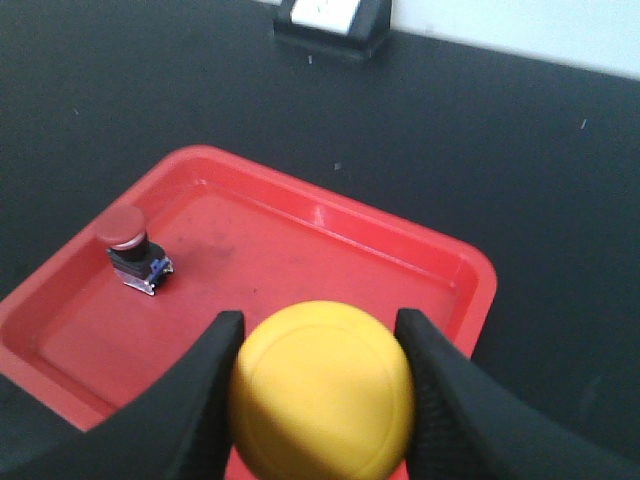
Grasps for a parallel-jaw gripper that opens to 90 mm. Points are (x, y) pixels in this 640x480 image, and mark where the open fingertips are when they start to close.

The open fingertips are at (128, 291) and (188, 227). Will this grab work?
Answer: No

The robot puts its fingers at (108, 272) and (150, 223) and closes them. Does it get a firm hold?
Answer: Yes

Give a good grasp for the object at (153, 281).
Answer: [[93, 262], [166, 231]]

